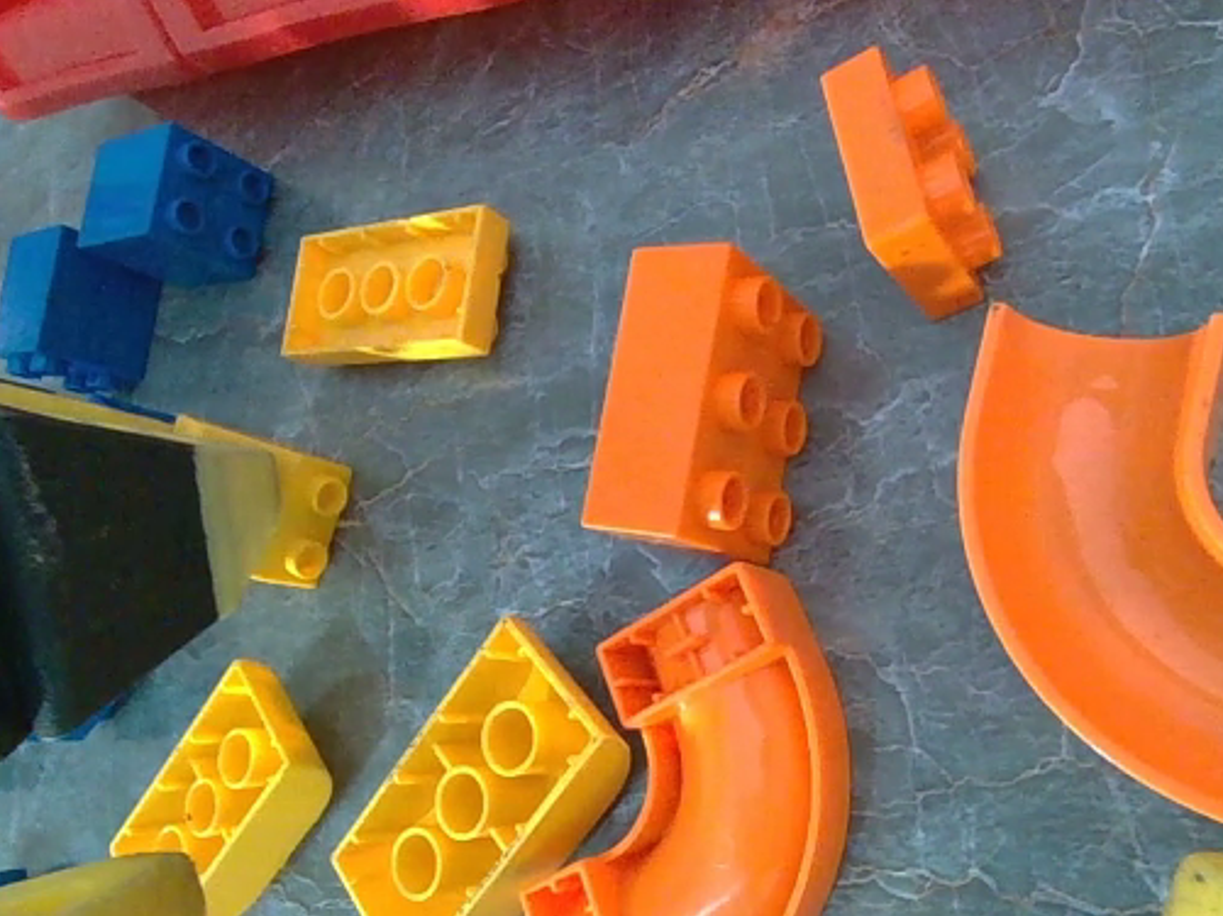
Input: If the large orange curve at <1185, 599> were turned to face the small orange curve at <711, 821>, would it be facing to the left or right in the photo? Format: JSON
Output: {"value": "left"}
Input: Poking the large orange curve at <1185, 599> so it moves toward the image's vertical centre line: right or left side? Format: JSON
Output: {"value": "right"}
